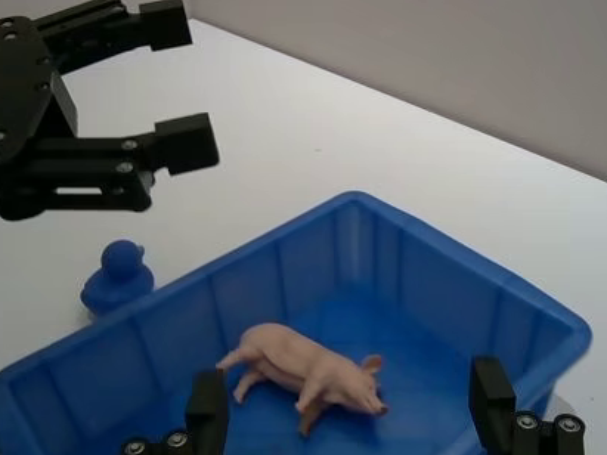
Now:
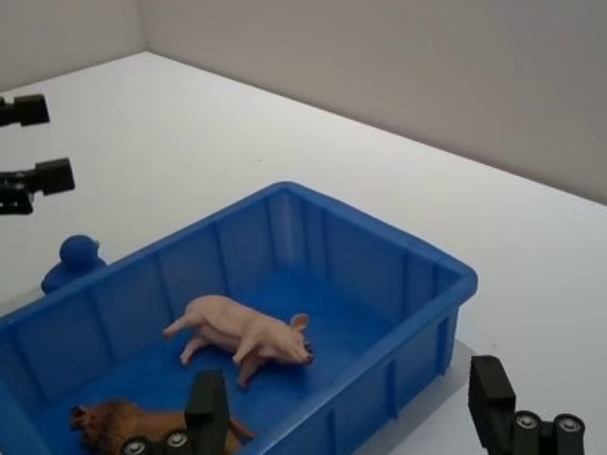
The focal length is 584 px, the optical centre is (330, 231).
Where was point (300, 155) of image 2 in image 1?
[362, 147]
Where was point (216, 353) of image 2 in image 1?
[274, 392]
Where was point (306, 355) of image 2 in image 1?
[379, 405]
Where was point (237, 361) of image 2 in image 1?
[300, 407]
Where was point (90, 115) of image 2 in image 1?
[135, 90]
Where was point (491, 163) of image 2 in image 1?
[577, 166]
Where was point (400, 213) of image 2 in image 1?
[477, 223]
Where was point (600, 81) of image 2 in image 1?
out of view
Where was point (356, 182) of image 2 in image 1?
[425, 182]
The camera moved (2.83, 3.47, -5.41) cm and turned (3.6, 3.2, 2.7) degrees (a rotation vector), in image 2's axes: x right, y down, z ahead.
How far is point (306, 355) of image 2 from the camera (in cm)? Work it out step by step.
Same point in image 1: (379, 405)
Lens distortion: small
Corrected for the turn = (379, 405) rotated by (-3.6, -3.2, -2.7) degrees = (356, 443)
Parallax in y = 443 - 355 = 88 px
Pixels from centre = 443 - 231 = 212 px
Depth = (focal length * move down - pixels from centre * move ahead) / parallax = (584 * 3.47 - 212 * (-5.41)) / 88 = (2026.48 - (-1146.92)) / 88 = 3173.4 / 88 = 36.1 cm
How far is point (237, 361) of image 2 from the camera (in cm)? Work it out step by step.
Same point in image 1: (300, 407)
Lens distortion: small
Corrected for the turn = (300, 407) rotated by (-3.6, -3.2, -2.7) degrees = (276, 451)
Parallax in y = 451 - 361 = 90 px
Pixels from centre = 451 - 231 = 220 px
Depth = (focal length * move down - pixels from centre * move ahead) / parallax = (584 * 3.47 - 220 * (-5.41)) / 90 = (2026.48 - (-1190.2)) / 90 = 3216.68 / 90 = 35.7 cm
